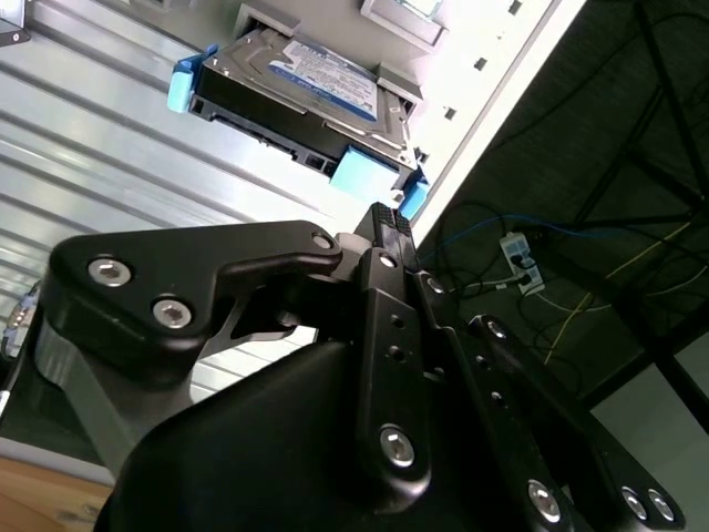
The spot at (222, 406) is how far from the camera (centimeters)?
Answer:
The depth is 6.6 cm.
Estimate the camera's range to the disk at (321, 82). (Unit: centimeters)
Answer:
Its depth is about 22.7 cm.
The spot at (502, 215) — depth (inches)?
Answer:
51.1 in.
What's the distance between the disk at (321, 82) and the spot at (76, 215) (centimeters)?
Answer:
Close to 29.4 cm.
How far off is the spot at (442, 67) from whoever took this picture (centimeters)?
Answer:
I'd say 31.0 cm.
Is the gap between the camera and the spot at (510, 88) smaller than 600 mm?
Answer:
Yep.
